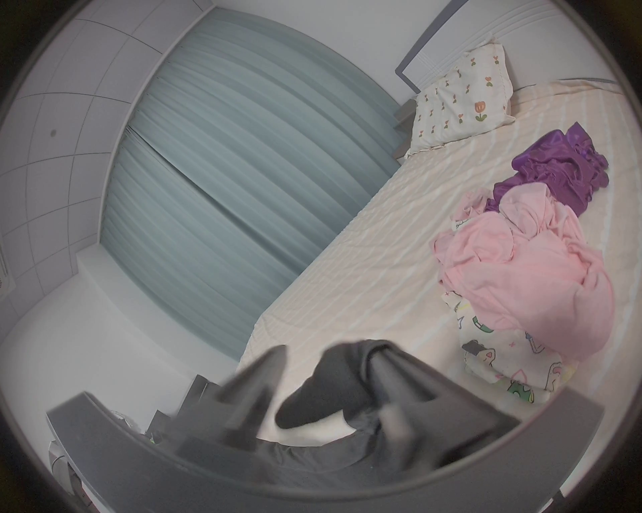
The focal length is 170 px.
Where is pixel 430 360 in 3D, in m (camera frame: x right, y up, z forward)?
(0.165, -0.156, 0.209)

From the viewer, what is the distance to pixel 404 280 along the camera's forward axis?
37.4 centimetres

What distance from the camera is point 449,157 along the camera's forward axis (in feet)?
1.61

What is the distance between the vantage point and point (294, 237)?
142.4 cm

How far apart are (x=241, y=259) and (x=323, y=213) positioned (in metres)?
0.84

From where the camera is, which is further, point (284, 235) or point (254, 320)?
point (254, 320)

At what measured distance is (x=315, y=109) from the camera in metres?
1.05

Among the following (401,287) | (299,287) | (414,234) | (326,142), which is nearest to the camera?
(401,287)

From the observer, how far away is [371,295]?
43.9 cm

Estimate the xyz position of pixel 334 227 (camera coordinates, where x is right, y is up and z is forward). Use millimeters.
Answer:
(112, 242, 1390)

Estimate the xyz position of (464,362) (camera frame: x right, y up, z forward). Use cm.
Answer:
(19.0, -14.0, 16.4)

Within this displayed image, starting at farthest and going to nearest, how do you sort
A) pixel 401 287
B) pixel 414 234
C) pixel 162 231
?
pixel 162 231 > pixel 414 234 > pixel 401 287

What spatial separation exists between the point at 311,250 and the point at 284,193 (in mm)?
517

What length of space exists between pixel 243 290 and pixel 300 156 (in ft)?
4.37

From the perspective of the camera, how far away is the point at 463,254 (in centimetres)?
18.7

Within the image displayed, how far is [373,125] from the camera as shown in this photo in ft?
3.71

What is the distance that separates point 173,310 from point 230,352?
3.078 ft

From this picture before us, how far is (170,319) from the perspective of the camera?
1.76 metres

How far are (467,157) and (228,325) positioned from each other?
2.40m

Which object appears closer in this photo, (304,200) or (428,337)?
(428,337)

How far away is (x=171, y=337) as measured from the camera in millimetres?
1633

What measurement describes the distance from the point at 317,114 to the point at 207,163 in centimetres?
97.0

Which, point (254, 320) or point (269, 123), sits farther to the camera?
point (254, 320)
